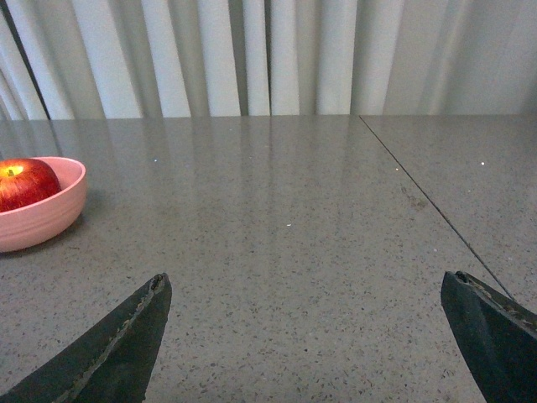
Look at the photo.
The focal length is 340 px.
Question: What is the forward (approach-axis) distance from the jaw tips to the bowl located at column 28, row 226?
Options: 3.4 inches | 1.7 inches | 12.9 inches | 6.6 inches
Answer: 6.6 inches

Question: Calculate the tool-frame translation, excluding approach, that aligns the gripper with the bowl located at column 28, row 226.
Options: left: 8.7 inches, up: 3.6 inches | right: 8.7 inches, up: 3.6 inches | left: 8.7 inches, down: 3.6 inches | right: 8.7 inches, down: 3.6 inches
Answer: left: 8.7 inches, down: 3.6 inches

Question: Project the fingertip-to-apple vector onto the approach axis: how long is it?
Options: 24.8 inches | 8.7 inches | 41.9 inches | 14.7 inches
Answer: 8.7 inches

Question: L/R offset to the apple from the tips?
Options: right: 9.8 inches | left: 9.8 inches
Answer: left: 9.8 inches

